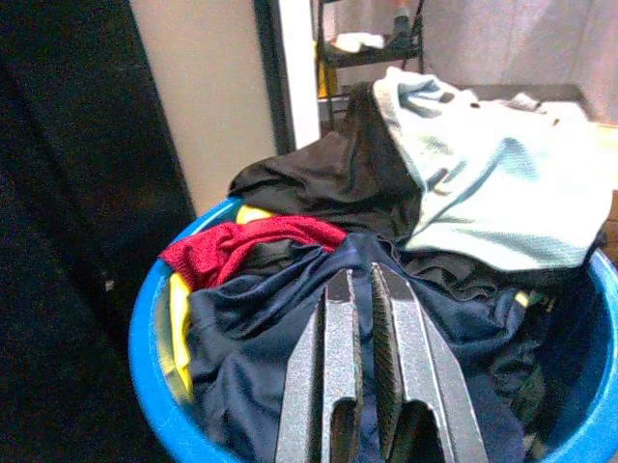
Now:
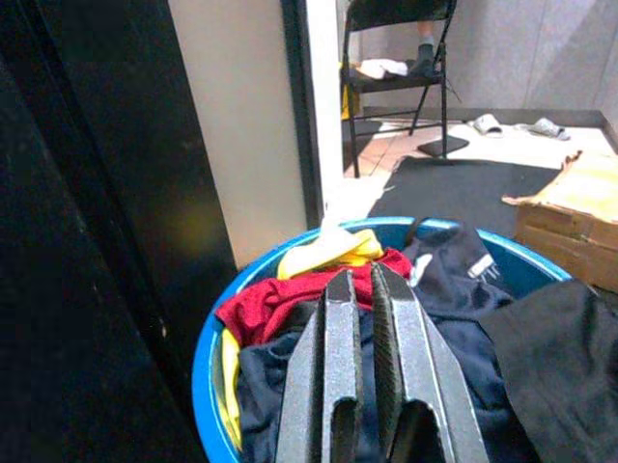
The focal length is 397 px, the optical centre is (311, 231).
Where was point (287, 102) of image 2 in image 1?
[258, 70]
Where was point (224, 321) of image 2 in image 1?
[172, 265]
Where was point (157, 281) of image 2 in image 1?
[92, 219]
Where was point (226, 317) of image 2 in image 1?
[174, 261]
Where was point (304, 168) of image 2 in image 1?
[279, 140]
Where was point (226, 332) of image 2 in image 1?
[174, 277]
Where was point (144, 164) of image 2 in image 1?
[65, 79]
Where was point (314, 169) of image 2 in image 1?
[289, 141]
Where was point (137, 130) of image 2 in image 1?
[52, 36]
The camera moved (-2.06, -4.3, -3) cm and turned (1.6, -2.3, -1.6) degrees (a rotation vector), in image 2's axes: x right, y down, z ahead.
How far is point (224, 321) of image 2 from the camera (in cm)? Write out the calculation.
Match in image 1: (172, 265)
Lens distortion: small
With the camera's turn undone = (172, 265) rotated by (-1.6, 2.3, 1.6) degrees = (188, 272)
Disparity in y = 272 - 321 = -49 px
Pixels from centre = 272 - 231 = 41 px
Depth = (focal length × move down - pixels from centre × move ahead) / disparity = (397 × (-4.3) - 41 × (-3)) / (-49) = (-1707.1 - (-123)) / (-49) = -1584.1 / (-49) = 32.3 cm
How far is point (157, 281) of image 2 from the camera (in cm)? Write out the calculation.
Match in image 1: (92, 219)
Lens distortion: small
With the camera's turn undone = (92, 219) rotated by (-1.6, 2.3, 1.6) degrees = (113, 224)
Disparity in y = 224 - 281 = -57 px
Pixels from centre = 224 - 231 = -7 px
Depth = (focal length × move down - pixels from centre × move ahead) / disparity = (397 × (-4.3) - (-7) × (-3)) / (-57) = (-1707.1 - 21) / (-57) = -1728.1 / (-57) = 30.3 cm
